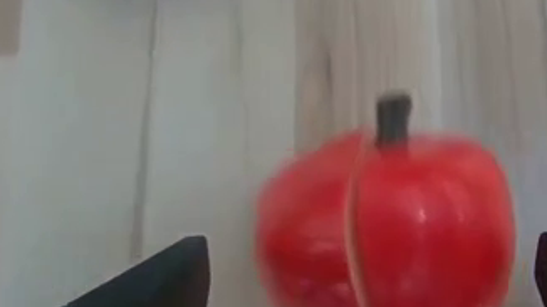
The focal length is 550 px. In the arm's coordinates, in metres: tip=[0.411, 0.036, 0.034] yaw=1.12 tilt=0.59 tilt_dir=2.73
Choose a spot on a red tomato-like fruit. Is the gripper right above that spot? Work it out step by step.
Red tomato-like fruit: at (385, 215)
Going straight down, the gripper lands at: (374, 253)
Error right in the picture ≈ 0.002 m
Error up in the picture ≈ 0.007 m
Picture right, in the arm's axes = (cos(yaw), sin(yaw)) = (cos(1.12), sin(1.12)) = (0.436, 0.900)
Picture up, in the arm's axes = (-sin(yaw), cos(yaw)) = (-0.900, 0.436)
Move = error right × picture right + error up × picture up = 0.002 × (0.436, 0.900) + 0.007 × (-0.900, 0.436) = (-0.005, 0.005) m
Goal = tip + move = (0.411, 0.036) + (-0.005, 0.005) = (0.406, 0.041) m
Length of the move = √((-0.005)² + 0.005²) = 0.007 m
Lined up (within 0.02 m)? 0.007 < 0.02, so yes
